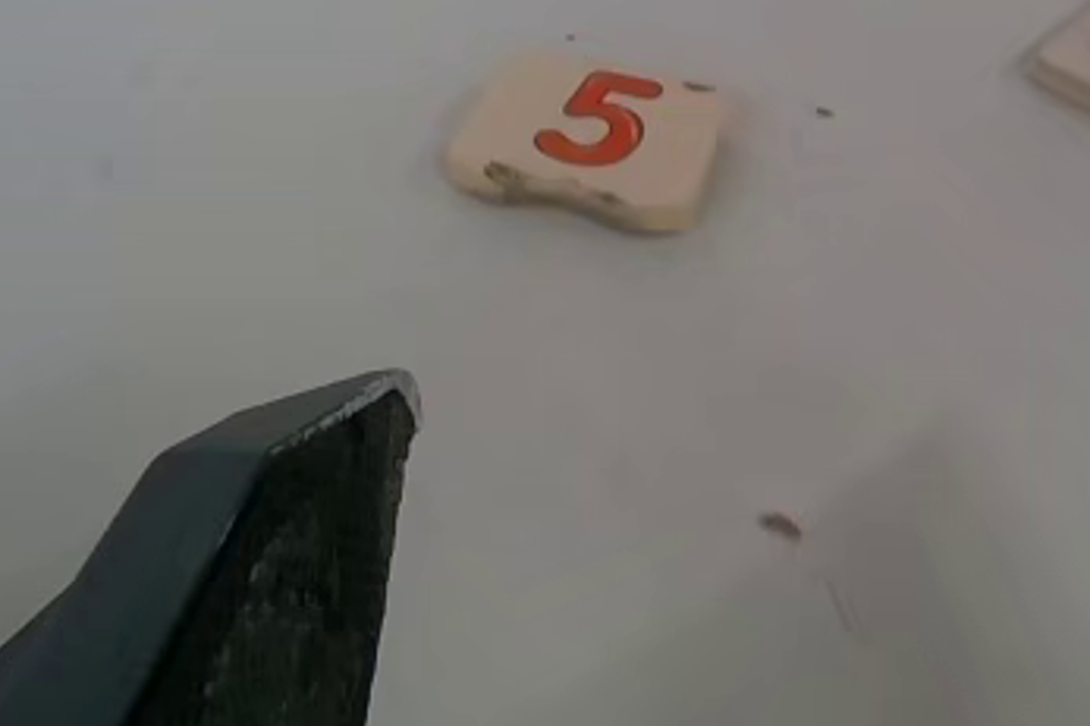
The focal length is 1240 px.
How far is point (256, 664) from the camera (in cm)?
6.9
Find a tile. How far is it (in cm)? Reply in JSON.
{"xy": [607, 139], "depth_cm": 17.0}
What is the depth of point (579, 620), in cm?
12.4
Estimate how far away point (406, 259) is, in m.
0.158
